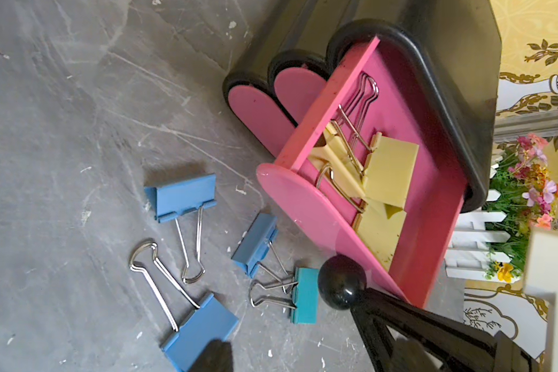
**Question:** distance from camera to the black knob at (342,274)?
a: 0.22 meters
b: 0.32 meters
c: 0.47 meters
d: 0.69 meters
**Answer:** a

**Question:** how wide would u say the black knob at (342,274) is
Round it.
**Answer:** 0.03 meters

